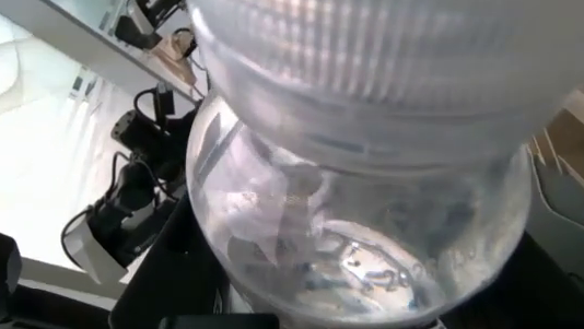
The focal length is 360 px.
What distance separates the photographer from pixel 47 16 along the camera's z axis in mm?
2505

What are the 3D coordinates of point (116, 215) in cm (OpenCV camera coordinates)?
(-31.8, 9.3, 64.8)

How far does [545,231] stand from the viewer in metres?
1.05

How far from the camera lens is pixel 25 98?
268.2 centimetres

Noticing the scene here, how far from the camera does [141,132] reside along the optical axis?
58.4 cm

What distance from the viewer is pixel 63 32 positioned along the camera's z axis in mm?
2622

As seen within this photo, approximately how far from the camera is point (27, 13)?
2.45 m

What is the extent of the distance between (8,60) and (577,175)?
3.27m

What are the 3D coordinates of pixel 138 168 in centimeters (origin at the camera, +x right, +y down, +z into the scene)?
(-26.1, 0.7, 60.9)

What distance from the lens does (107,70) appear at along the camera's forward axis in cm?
295.6

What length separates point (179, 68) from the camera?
367.7 cm

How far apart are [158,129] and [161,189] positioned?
125 millimetres

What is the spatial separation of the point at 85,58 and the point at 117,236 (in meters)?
2.70

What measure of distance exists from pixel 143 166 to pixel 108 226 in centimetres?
14.8

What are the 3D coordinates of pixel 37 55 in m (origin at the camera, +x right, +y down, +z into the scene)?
(-1.896, -0.818, 2.643)

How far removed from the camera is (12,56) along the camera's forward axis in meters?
2.52
